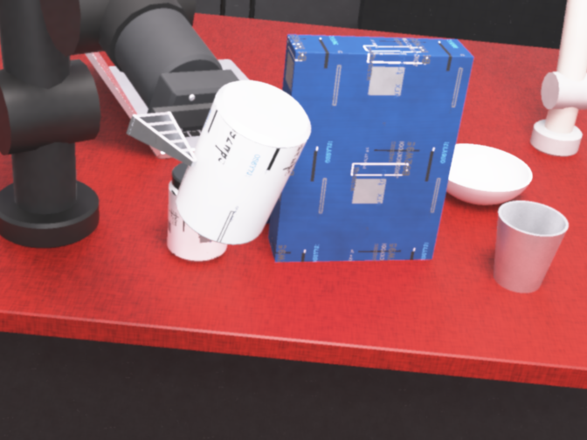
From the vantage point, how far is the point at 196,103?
70.5cm

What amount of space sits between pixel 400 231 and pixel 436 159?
0.106 meters

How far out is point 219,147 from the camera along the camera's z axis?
0.643m

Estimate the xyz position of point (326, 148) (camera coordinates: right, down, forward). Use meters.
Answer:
(0.038, -0.083, 1.042)

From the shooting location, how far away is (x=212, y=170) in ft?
2.150

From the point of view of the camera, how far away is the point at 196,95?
699mm

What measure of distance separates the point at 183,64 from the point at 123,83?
0.851 metres

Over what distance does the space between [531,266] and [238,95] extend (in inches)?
21.95

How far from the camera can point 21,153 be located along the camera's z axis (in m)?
1.056

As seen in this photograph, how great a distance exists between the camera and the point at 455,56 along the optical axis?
1010 millimetres

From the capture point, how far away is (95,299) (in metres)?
1.012

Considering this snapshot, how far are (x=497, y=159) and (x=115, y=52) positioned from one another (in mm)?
763

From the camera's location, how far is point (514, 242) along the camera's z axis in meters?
1.068

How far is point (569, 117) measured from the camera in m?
1.439

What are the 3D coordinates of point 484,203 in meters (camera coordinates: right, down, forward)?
(0.269, -0.023, 1.269)

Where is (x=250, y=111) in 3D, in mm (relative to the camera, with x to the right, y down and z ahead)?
(-31, -78, 644)

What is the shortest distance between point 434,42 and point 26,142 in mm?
484
